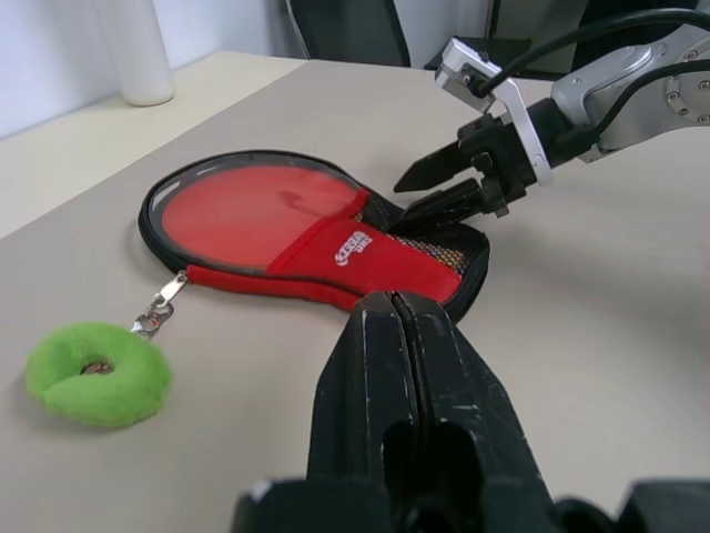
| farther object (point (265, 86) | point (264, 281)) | point (265, 86) |
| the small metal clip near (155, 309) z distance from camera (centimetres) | 29.4 |
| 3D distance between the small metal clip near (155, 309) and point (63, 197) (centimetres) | 24.0 |
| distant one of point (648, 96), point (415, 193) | point (415, 193) |
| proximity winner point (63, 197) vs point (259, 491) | point (259, 491) |
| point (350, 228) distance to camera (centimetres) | 32.5 |
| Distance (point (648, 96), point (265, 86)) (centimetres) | 56.2 |
